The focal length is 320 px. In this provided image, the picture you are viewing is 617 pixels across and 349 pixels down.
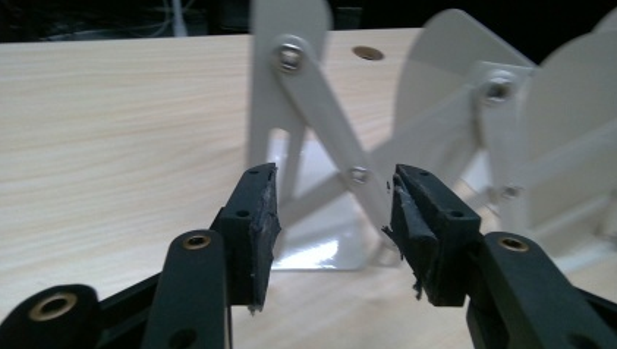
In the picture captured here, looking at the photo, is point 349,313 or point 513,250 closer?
point 513,250

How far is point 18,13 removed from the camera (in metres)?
1.44

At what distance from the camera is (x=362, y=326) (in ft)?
0.64

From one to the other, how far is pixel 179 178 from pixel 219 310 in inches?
8.77

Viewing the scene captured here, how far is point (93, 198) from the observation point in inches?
9.05

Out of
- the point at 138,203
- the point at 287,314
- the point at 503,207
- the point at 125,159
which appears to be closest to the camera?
the point at 503,207

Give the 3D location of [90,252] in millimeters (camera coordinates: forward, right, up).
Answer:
(201, -139, -50)

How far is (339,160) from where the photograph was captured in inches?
5.28

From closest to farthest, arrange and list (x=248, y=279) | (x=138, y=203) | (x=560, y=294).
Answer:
(x=560, y=294) → (x=248, y=279) → (x=138, y=203)

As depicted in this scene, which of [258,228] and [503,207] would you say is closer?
[258,228]

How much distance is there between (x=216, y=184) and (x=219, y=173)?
0.01 metres

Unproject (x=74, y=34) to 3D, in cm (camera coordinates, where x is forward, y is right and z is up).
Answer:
(158.3, -117.5, 70.1)

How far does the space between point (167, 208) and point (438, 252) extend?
0.21 m

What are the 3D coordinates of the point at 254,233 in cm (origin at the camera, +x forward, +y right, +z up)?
(7.4, -1.3, -1.4)

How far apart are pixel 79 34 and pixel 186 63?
5.503ft

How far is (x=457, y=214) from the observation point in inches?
2.98

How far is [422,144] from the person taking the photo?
13.9 centimetres

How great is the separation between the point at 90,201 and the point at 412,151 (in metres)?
0.22

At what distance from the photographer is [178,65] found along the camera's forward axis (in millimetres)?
379

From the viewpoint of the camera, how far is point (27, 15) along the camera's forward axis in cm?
148.5

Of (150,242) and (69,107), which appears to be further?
(69,107)

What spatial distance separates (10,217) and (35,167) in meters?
0.05

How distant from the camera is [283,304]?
197 millimetres
